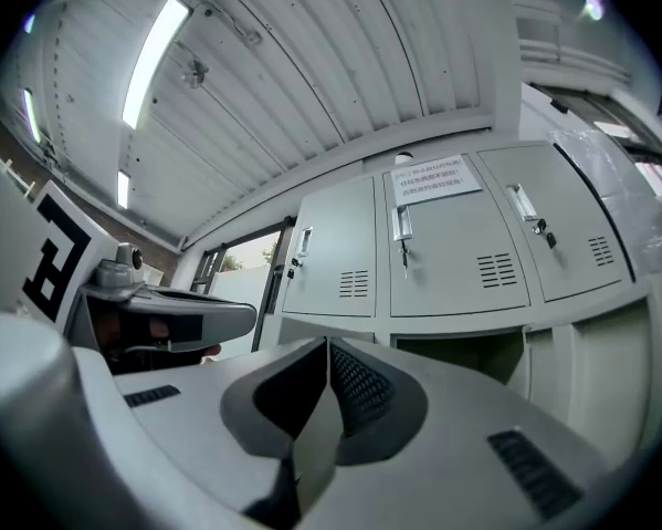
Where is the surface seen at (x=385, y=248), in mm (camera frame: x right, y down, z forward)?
(126, -38, 377)

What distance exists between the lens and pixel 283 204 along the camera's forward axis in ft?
5.923

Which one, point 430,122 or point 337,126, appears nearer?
point 430,122

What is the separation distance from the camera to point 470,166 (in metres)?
0.326

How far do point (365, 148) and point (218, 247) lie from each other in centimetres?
323.9

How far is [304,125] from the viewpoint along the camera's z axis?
3.981ft

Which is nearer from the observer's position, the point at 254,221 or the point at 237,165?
the point at 237,165

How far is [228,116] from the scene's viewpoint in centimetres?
108.1

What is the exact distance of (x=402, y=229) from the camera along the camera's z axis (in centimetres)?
36.6

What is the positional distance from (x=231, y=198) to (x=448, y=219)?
8.843ft

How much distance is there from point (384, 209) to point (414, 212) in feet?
0.269

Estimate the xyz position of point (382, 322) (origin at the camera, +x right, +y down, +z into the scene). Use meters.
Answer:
(0.104, 0.115, 0.318)

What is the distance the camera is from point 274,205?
1833mm

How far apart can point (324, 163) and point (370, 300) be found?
4.738 feet

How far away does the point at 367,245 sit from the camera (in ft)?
1.328

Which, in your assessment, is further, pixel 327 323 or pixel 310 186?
pixel 310 186

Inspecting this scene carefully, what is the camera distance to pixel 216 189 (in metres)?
1.995

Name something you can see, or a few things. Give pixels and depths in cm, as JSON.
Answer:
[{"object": "closed door", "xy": [453, 253], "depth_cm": 29.3}]
